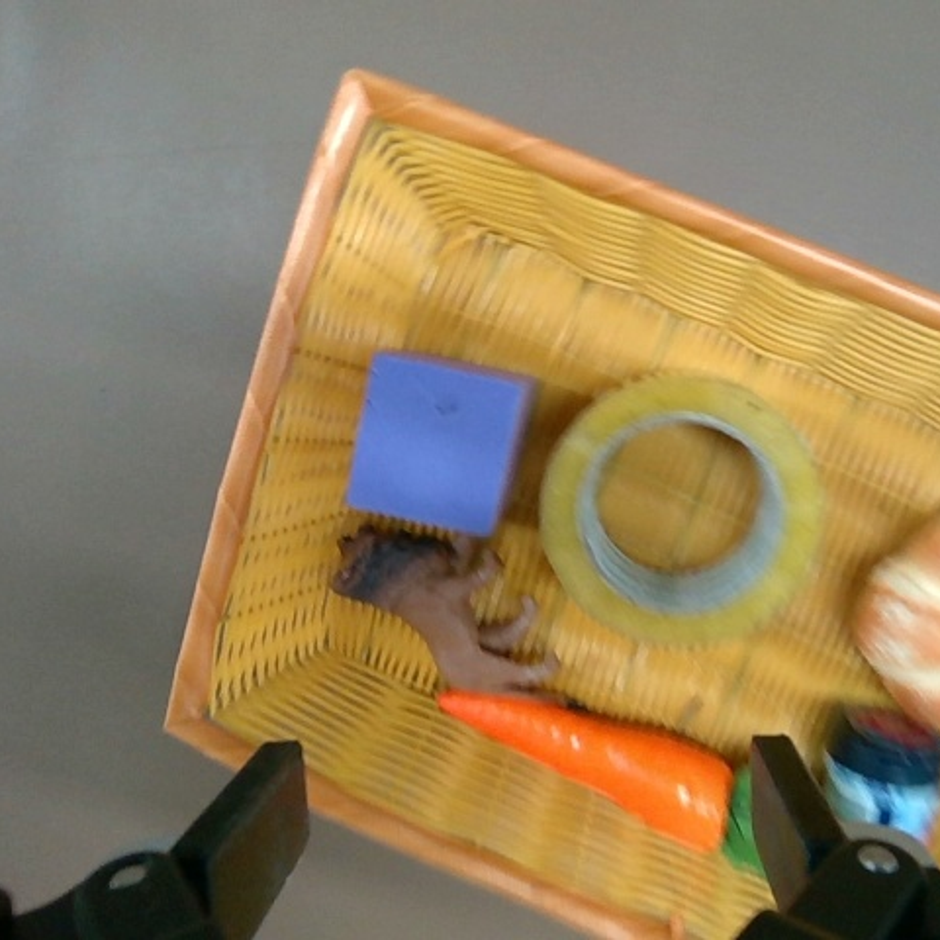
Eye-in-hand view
If this image were spun half a turn, would the gripper appear right of the tape?
yes
If the tape were removed, would the number of items to the right of the gripper, from the camera's view, go down?
yes
